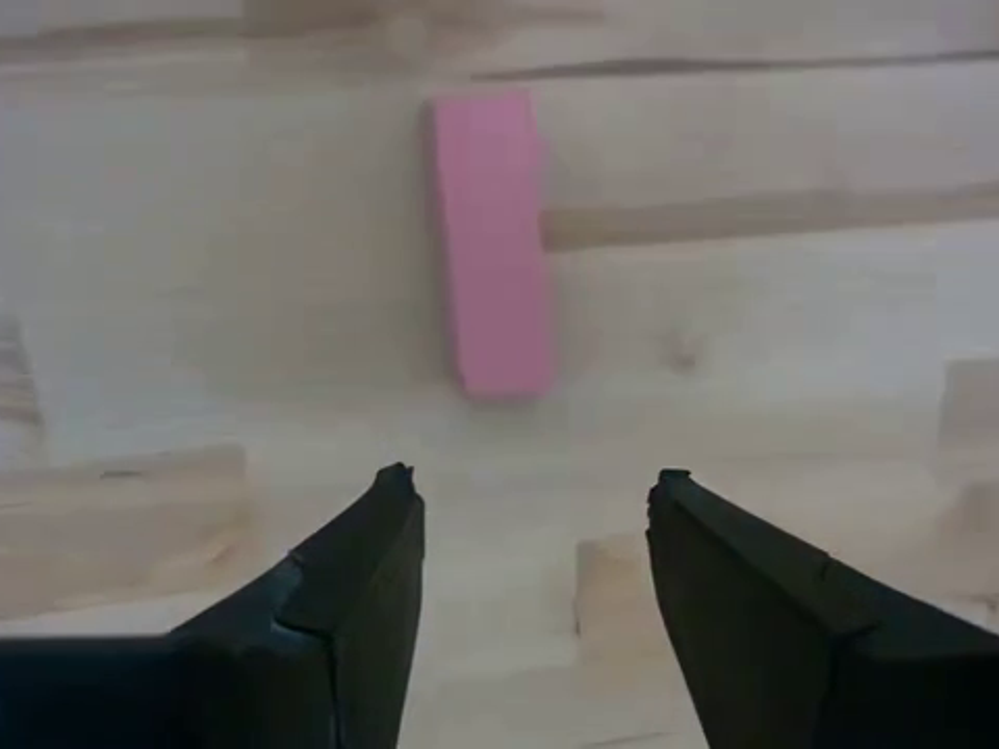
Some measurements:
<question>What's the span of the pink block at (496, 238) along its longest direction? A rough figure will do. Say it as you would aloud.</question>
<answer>Seventy-nine millimetres.</answer>
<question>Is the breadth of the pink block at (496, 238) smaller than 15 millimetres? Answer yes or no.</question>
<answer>No.</answer>
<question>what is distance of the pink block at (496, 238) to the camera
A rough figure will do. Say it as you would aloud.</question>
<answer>One hundred seventy-eight millimetres.</answer>
